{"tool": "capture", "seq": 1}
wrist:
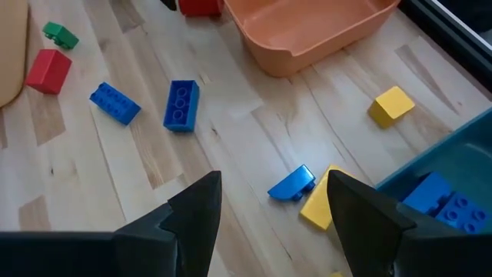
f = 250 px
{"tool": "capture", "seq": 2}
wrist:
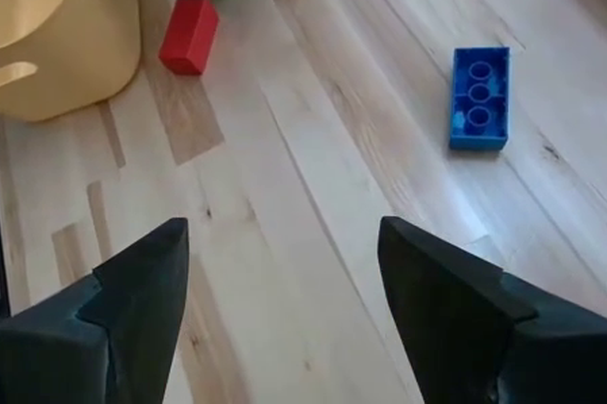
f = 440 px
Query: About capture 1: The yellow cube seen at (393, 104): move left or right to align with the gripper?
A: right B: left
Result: B
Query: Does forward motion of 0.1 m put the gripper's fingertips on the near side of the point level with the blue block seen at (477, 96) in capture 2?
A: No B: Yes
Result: B
